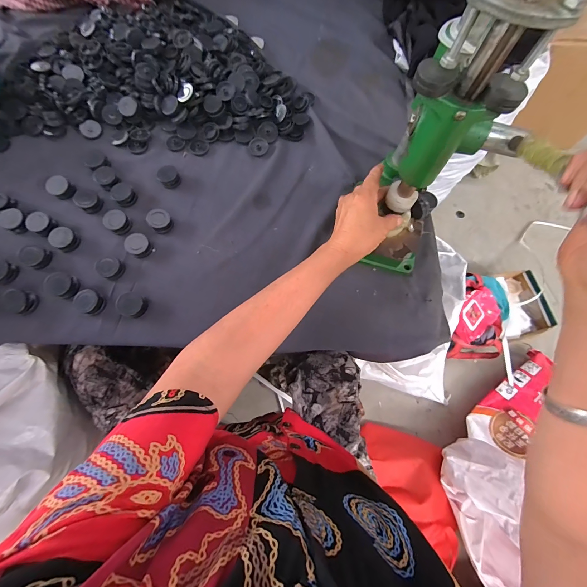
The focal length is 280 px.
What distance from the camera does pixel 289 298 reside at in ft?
1.078

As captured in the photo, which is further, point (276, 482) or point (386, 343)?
point (386, 343)

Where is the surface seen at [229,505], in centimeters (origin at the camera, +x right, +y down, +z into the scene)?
(-5.2, 17.5, 23.4)

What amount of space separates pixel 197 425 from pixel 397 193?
35.9cm

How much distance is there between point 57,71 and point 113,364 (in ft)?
1.770

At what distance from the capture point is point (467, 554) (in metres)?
0.653

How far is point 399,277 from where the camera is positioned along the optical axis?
17.42 inches

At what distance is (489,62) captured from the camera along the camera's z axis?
0.741ft

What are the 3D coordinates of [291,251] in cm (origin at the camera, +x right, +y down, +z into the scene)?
(-0.3, -6.5, 44.2)

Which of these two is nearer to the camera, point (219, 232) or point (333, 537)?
point (333, 537)

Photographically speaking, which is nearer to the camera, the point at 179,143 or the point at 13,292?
the point at 13,292

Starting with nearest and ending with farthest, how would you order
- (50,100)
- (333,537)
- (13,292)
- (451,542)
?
(333,537), (13,292), (50,100), (451,542)

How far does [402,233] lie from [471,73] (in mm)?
216

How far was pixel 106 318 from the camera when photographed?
1.294 feet

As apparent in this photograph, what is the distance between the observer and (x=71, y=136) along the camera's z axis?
500 millimetres

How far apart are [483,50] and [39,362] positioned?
61.4cm

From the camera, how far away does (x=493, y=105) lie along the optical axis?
250 millimetres

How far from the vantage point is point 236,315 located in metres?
0.315

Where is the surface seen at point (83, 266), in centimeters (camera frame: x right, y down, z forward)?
(-30.9, -3.9, 41.7)

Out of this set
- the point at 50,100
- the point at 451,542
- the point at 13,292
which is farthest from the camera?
the point at 451,542

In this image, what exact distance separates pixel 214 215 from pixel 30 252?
261mm

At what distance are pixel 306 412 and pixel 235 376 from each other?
194 millimetres

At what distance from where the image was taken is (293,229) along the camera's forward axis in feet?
1.495
